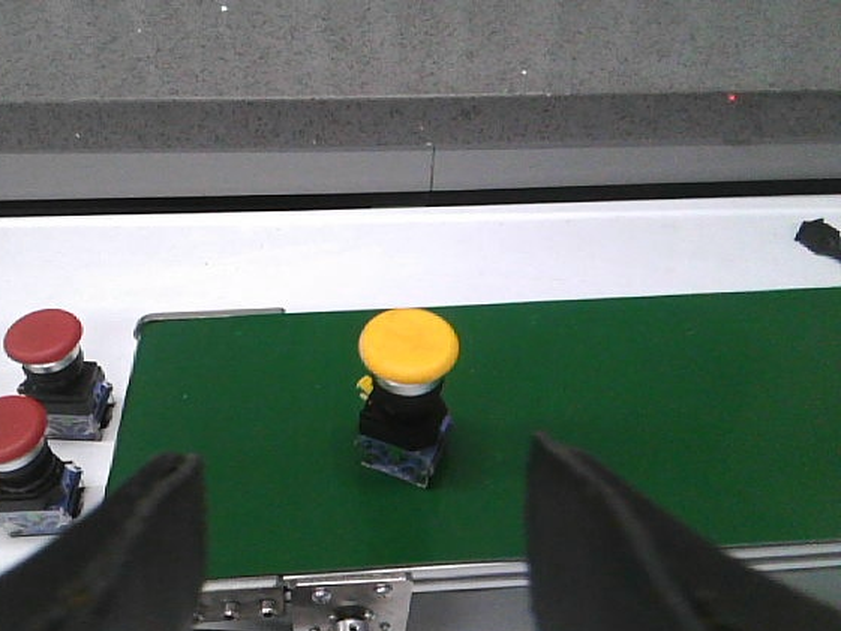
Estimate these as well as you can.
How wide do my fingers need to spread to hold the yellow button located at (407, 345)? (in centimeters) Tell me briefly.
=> 3.8 centimeters or so.
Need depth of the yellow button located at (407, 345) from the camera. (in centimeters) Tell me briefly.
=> Around 28.1 centimeters.
